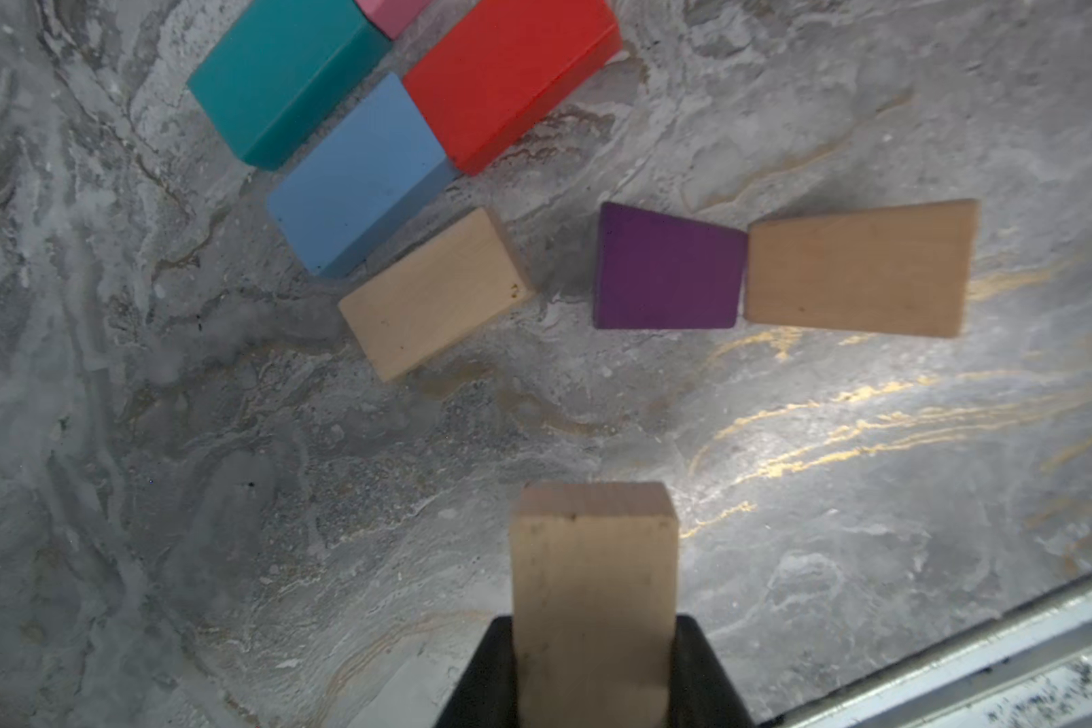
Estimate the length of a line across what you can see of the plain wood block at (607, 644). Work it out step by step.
Real size ≈ 2.8 cm
Opposite edges: (514, 646), (671, 644)
Apparent size = √((671 - 514)² + (646 - 644)²) = 157 px
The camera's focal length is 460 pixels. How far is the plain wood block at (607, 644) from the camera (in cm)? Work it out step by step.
Distance from the camera = focal length · real size / apparent size = 460 · 2.8 / 157 = 8.2 cm
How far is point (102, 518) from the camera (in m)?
0.203
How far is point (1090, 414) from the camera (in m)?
0.138
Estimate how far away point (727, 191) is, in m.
0.142
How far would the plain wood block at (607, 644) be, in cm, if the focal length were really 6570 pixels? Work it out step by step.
Distance from the camera = focal length · real size / apparent size = 6570 · 2.8 / 157 = 117.2 cm
